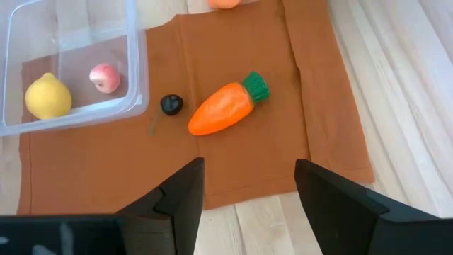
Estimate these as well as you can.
Q: Suppose I mirror this picture across its horizontal axis. Would the yellow lemon then appear on the right or left?
A: left
Q: Spin the picture a full turn in its own plane. Which side of the carrot is the yellow lemon on then, left or right?
A: left
